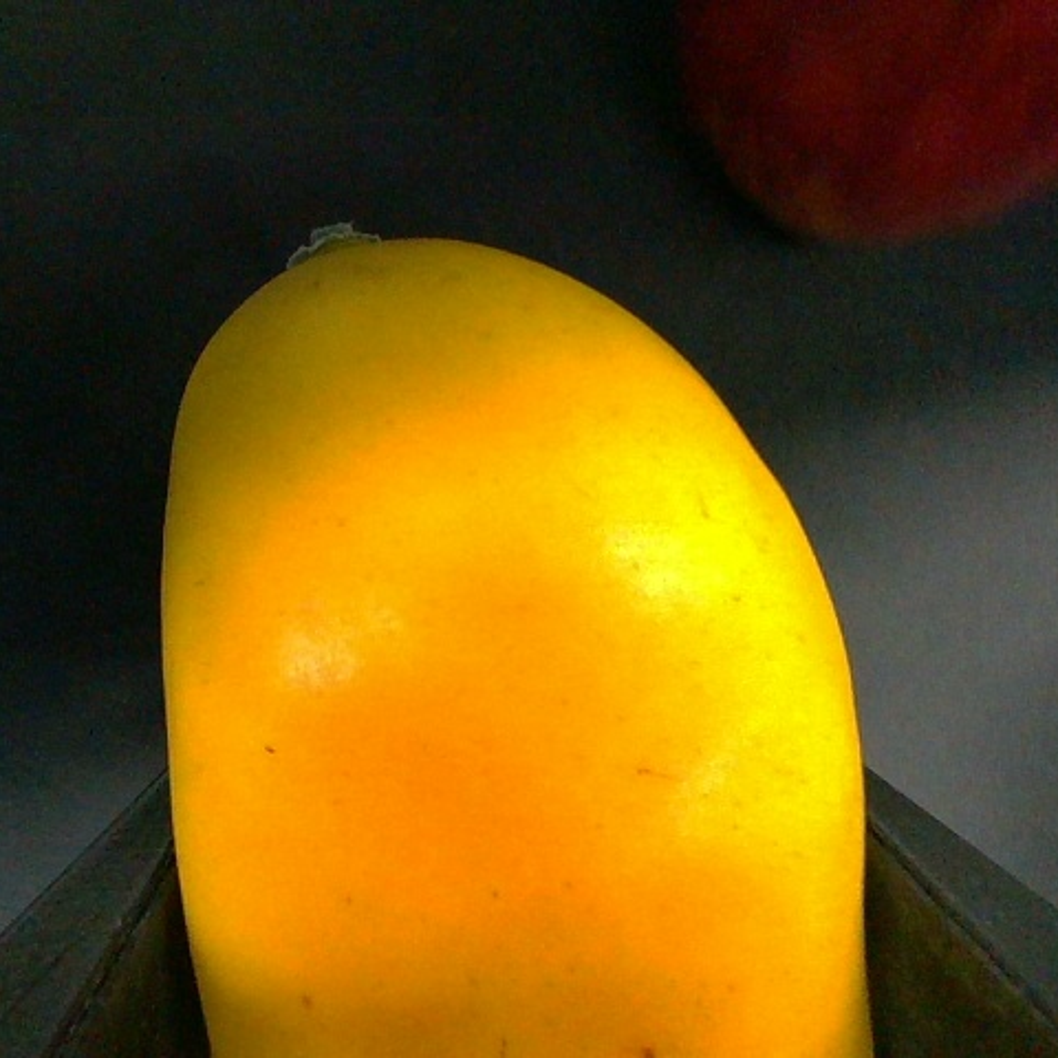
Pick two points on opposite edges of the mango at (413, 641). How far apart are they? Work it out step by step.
Actual span: about 5.7 cm
Opposite edges: (164, 641), (845, 641)
Span in pixels = 845 - 164 = 681 px
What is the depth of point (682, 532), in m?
0.067
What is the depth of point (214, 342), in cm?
8.1
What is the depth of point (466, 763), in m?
0.063
